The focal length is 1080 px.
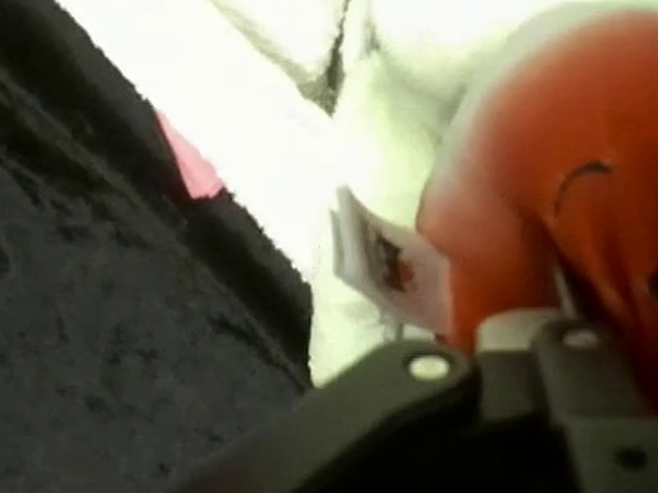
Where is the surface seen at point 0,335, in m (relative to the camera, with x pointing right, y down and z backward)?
(-0.108, 0.029, -0.375)

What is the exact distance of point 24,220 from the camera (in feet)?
1.19

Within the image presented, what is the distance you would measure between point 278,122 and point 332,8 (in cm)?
3.6

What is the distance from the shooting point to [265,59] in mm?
277

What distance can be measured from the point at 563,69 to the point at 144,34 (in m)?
0.17

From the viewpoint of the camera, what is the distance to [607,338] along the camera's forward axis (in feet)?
0.42

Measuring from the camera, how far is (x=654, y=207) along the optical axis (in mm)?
134

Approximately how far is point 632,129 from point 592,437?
0.05 metres

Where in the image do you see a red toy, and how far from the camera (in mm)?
[657, 115], 137 mm

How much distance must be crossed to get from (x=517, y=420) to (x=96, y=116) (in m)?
0.25

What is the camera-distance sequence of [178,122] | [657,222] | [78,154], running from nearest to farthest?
[657,222] → [178,122] → [78,154]

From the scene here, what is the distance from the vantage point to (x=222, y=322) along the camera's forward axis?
366 mm

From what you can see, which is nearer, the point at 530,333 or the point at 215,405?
the point at 530,333

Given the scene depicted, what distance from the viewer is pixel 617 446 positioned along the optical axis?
0.10 m

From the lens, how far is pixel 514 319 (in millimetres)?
142

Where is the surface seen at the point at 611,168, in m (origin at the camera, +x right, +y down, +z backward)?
(0.037, -0.010, -0.137)

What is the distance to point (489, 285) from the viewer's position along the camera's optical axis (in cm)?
14.9

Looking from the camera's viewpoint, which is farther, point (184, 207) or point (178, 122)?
point (184, 207)
